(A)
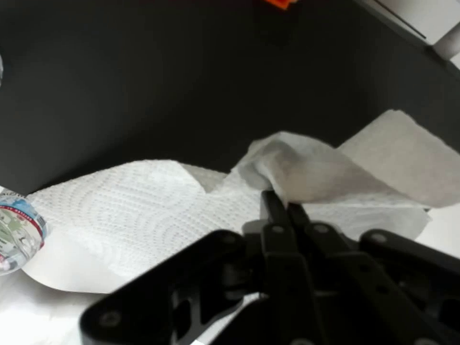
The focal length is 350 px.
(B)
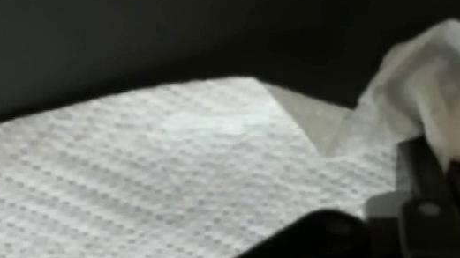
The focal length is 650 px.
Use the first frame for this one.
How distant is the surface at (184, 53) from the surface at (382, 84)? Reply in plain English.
Straight-line distance, the surface at (382, 84) to the surface at (184, 53): 10.5 cm.
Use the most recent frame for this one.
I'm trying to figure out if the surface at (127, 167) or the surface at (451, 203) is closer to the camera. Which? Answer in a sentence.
Between the surface at (127, 167) and the surface at (451, 203), the one closer to the camera is the surface at (451, 203).
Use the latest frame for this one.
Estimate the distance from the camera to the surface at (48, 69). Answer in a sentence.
The surface at (48, 69) has a depth from the camera of 16.5 cm.
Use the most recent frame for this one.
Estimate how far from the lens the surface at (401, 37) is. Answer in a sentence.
Seen from the camera, the surface at (401, 37) lies at a depth of 15.0 cm.
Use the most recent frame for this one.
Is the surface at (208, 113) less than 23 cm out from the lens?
yes
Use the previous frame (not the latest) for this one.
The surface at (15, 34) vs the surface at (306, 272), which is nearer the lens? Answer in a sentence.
Comparing the surface at (15, 34) with the surface at (306, 272), the nearer to the camera is the surface at (306, 272).
